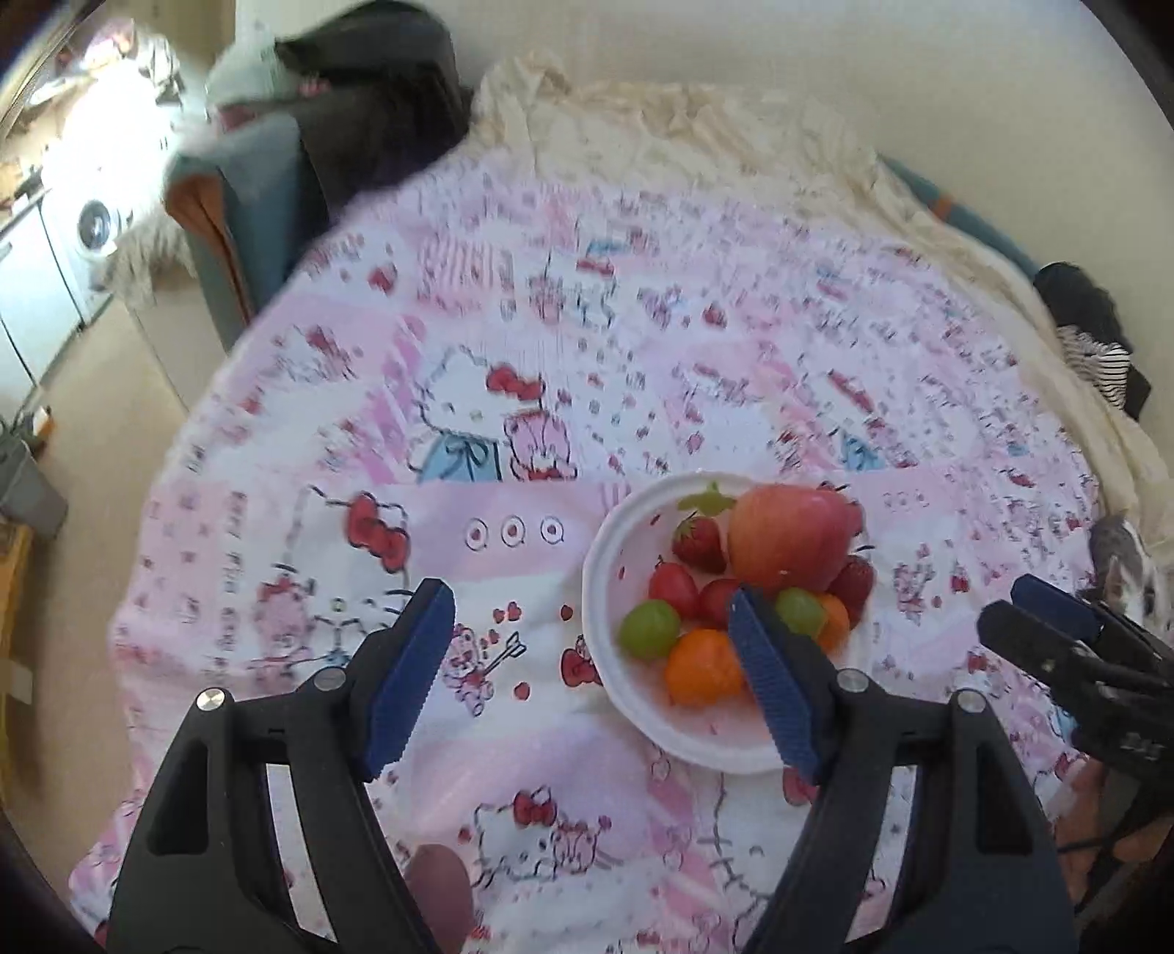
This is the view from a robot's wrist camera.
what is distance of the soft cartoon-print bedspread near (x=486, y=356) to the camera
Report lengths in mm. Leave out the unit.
346
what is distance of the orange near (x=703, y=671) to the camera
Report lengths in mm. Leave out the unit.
211
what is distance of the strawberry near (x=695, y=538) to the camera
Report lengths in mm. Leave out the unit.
267
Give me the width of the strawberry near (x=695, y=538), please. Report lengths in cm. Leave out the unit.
3.1
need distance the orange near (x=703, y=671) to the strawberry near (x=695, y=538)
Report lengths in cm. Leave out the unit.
8.4
